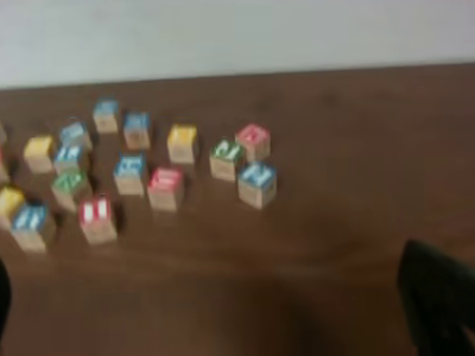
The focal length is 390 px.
fingertip approach offset of the yellow block at (182, 135) (metres) = 0.34
the yellow block at (182, 135) horizontal side vs hand = left
